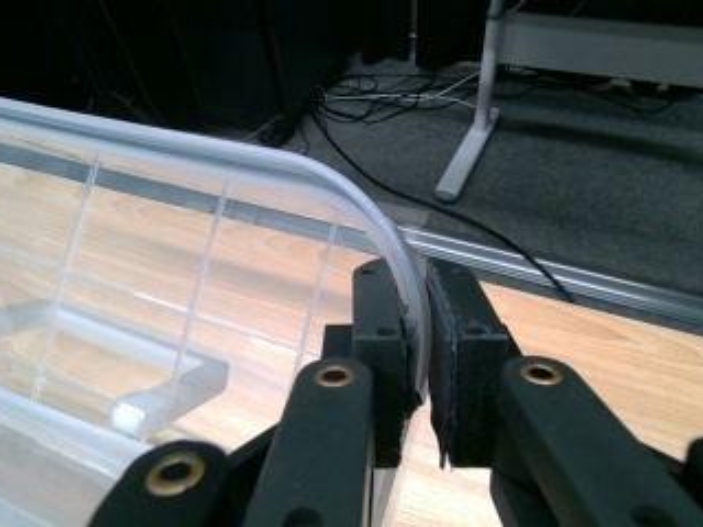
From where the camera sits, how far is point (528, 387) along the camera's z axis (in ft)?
0.217

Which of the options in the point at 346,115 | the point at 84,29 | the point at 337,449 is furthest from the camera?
the point at 346,115

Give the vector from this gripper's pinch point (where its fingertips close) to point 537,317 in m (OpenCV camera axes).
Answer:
(0.117, 0.031, 0.218)

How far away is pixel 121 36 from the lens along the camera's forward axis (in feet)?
4.250

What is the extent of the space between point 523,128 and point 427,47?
1.837ft

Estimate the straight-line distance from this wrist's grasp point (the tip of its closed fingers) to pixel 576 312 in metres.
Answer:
0.264

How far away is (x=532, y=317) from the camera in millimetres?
330

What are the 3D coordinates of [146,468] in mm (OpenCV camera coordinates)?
(-24, 24, 56)

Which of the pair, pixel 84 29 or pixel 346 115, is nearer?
pixel 84 29

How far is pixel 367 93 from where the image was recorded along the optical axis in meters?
1.846

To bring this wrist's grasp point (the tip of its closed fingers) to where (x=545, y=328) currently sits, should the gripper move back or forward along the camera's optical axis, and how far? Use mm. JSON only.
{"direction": "forward", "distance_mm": 212}

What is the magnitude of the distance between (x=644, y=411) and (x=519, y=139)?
145.7 centimetres

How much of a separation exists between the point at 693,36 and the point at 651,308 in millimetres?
722

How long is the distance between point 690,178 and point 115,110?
1.694 metres

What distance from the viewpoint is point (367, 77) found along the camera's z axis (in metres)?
1.939

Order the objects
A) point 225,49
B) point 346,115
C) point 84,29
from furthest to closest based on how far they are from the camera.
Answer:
point 346,115
point 225,49
point 84,29

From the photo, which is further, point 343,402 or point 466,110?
point 466,110

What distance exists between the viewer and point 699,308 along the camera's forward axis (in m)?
1.081

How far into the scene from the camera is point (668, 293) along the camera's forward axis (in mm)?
1119

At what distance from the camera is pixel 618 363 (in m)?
0.301

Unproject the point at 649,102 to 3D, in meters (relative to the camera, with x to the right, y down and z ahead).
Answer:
(1.081, -0.586, 1.679)

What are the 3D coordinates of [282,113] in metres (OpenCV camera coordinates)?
(-0.224, -0.491, 1.568)

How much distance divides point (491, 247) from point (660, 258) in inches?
16.97

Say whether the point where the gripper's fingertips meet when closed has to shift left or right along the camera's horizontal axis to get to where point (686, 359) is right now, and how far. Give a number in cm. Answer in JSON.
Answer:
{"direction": "right", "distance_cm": 20.4}

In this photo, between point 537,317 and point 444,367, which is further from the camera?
point 537,317

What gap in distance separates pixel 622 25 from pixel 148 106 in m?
1.360

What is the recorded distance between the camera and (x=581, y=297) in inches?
44.63
